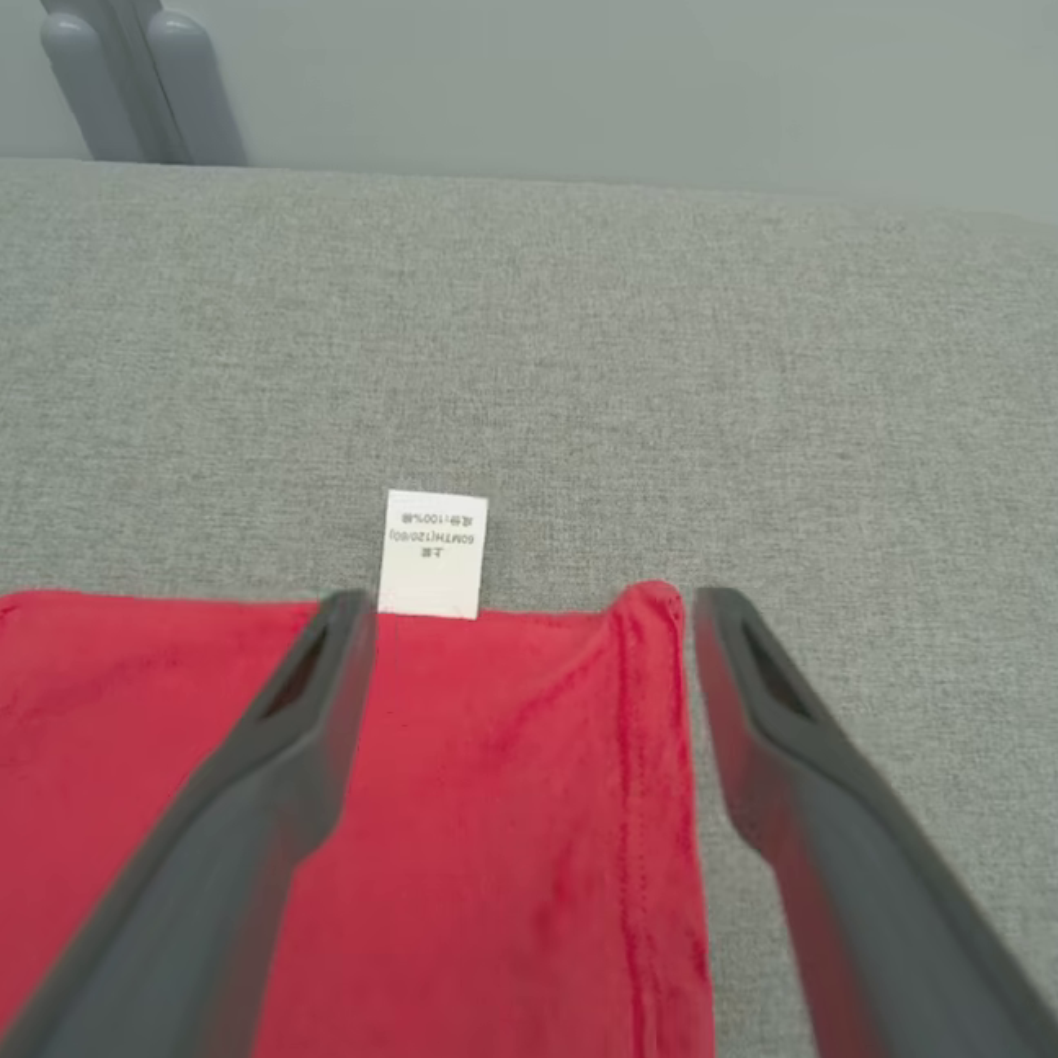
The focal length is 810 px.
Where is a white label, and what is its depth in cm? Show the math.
Location: (433, 554)
Edges: (427, 614), (438, 494)
Size in pixels = √((438 - 427)² + (614 - 494)²) = 121 px
Actual size ≈ 3.2 cm
Depth = focal length · actual size / size in pixels = 810 · 3.2 / 121 = 21.4 cm
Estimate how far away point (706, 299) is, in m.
0.277
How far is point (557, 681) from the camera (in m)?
0.208
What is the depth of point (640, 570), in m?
0.228
